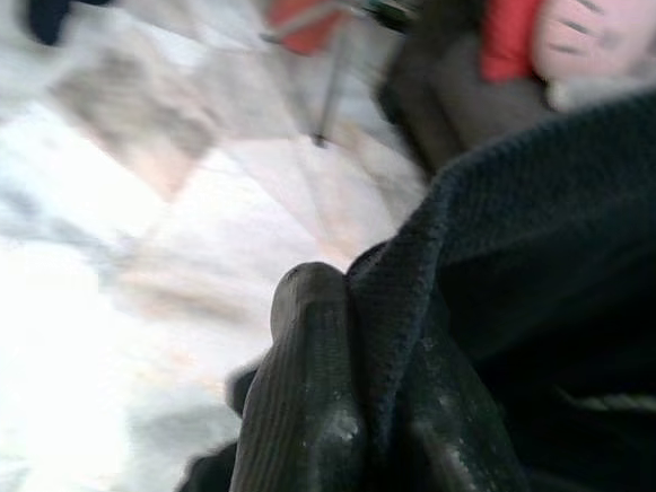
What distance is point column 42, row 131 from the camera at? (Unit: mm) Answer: Around 774 millimetres.
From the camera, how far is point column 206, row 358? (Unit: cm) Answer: Around 73.2 centimetres.
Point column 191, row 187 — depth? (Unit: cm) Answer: Around 87.1 centimetres.
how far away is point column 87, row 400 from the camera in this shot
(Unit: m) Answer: Around 0.616 metres.
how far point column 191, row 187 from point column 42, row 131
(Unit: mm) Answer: Around 263 millimetres.
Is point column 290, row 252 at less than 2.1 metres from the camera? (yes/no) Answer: Yes.
